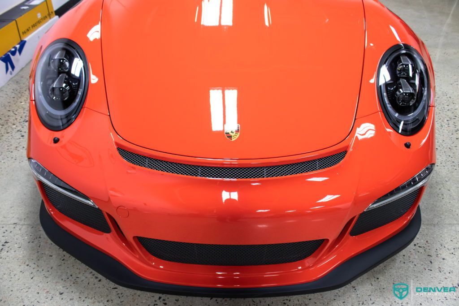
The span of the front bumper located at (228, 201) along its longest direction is 1.60 metres.
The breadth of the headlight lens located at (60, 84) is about 0.25 metres.
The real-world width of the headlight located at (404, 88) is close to 0.25 metres.
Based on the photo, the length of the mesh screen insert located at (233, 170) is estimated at 0.93 metres.
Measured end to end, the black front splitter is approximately 1.63 metres.
